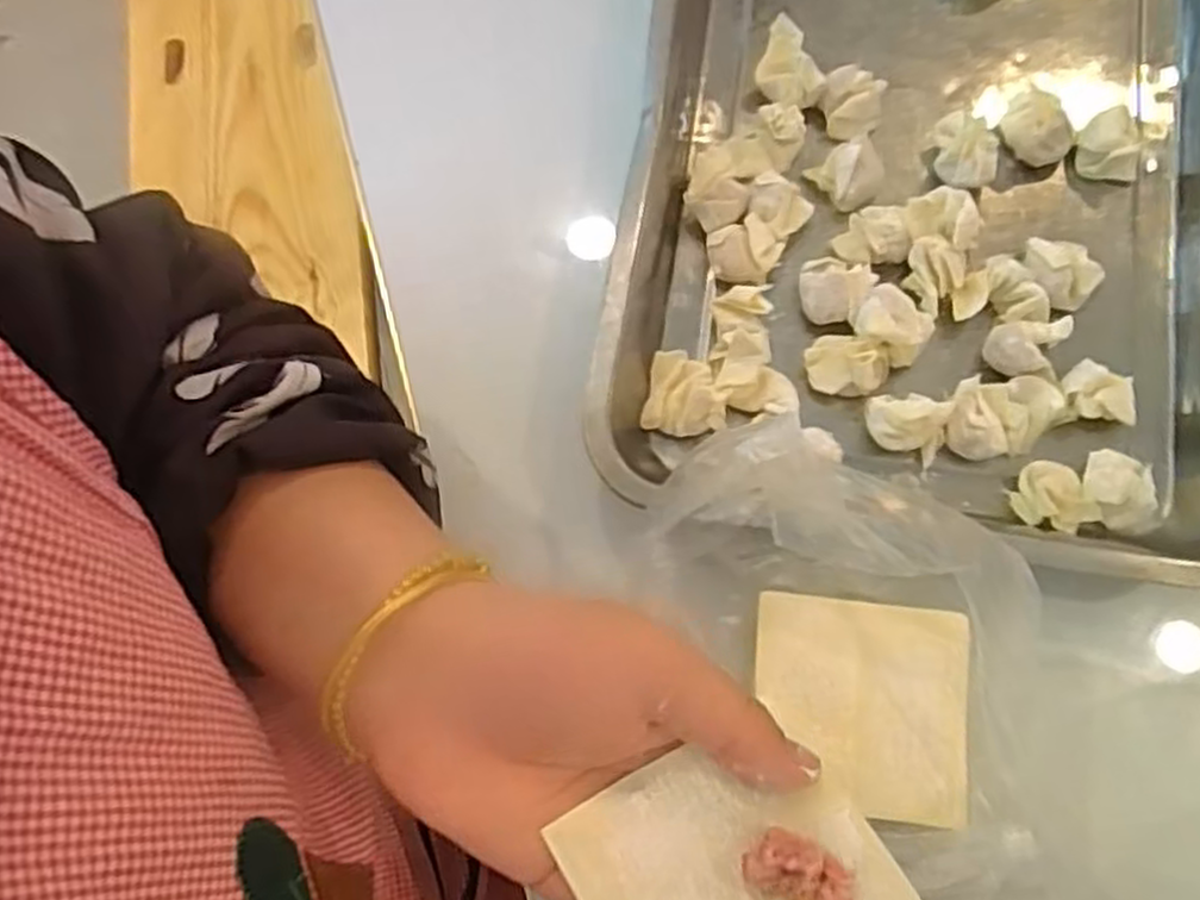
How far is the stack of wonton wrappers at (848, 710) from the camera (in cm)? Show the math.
Endpoints: (864, 601), (866, 817)
Physical size ~ 7.9 cm
Size in the image = sqrt((866 - 864)**2 + (817 - 601)**2) = 216 px
Focal length ~ 880 px
Distance = focal length * physical size / size in the image = 880 * 7.9 / 216 = 32.2 cm
